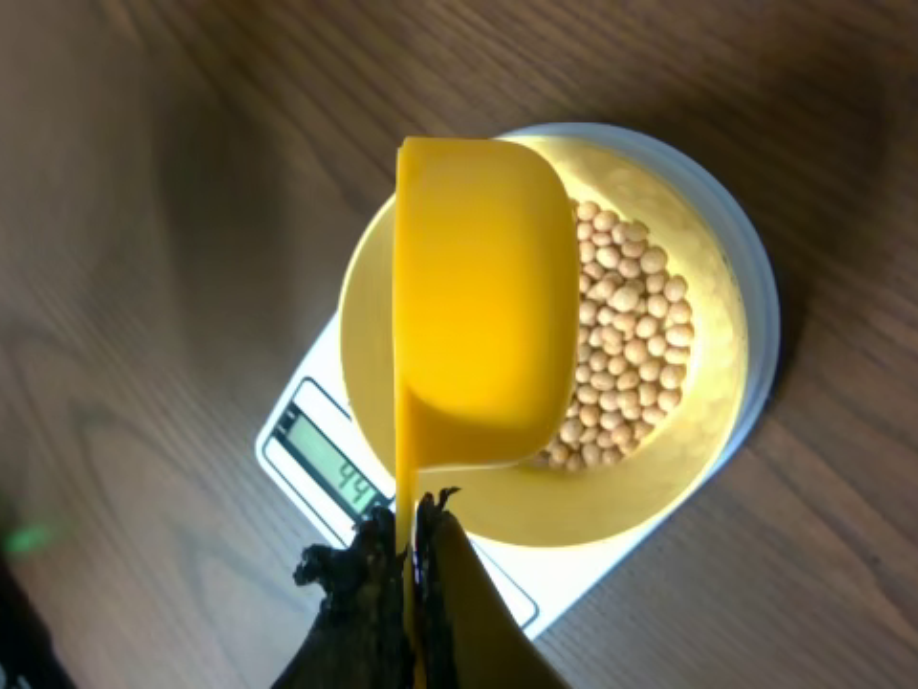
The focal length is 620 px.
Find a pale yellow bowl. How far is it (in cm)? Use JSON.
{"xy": [524, 506], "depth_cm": 19.7}
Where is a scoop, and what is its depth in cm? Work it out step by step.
Location: (482, 245)
Edge pixels: (393, 344), (574, 344)
Size in the image = 574 − 393 = 181 px
Physical size ≈ 3.0 cm
Depth = focal length × physical size / size in the image = 620 × 3.0 / 181 = 10.3 cm
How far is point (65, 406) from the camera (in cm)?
39.8
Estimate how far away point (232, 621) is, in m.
0.348
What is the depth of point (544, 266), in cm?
10.1
